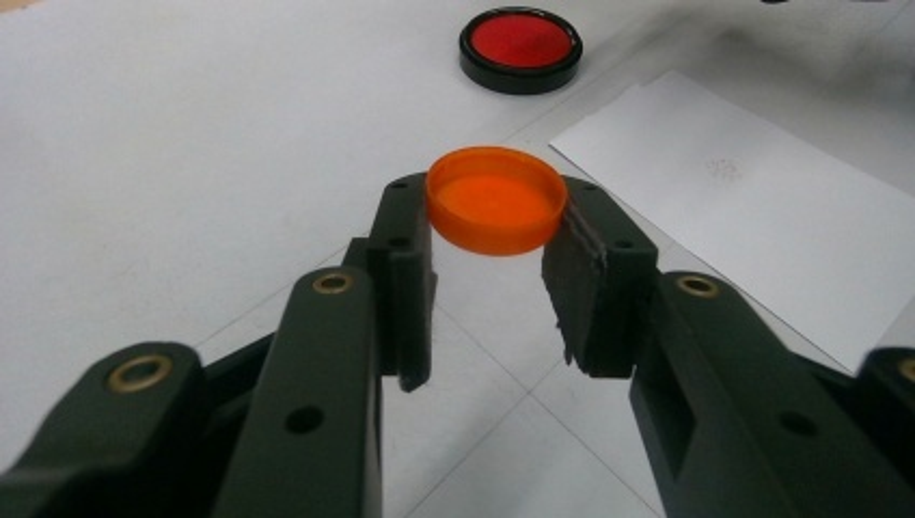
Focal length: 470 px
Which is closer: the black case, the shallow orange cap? the shallow orange cap
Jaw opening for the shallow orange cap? 3.1 cm
